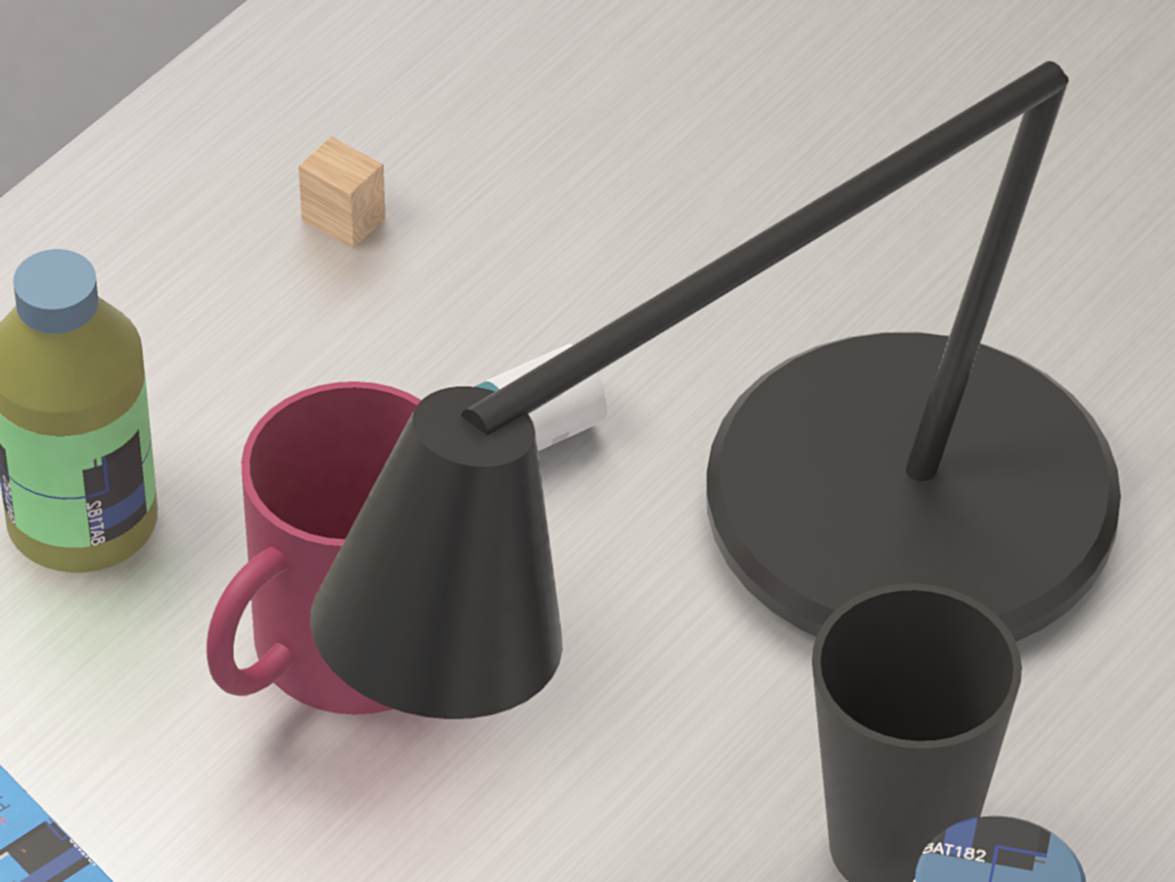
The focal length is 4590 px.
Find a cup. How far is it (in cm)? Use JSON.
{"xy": [911, 693], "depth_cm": 163.8}
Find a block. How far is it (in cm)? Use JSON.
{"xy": [342, 192], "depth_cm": 183.2}
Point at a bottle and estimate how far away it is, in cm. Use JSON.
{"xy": [72, 420], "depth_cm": 167.6}
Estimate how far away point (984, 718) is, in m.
1.620
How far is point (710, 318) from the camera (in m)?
1.830
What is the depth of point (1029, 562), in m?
1.724
